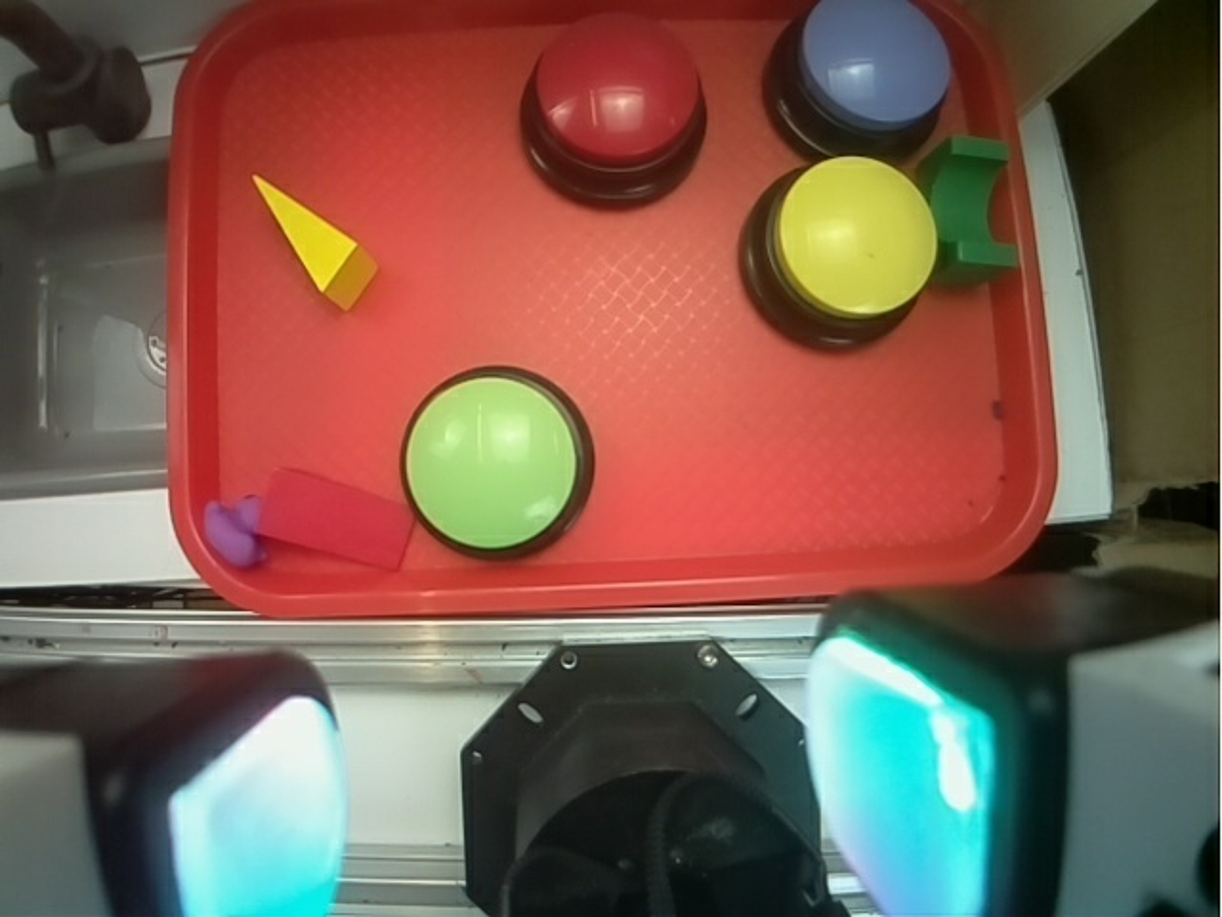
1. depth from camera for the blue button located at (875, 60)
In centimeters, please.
26.5cm
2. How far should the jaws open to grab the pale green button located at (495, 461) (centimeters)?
7.9cm
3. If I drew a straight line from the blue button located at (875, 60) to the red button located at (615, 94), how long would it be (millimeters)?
119mm
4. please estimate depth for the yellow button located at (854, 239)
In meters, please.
0.260m
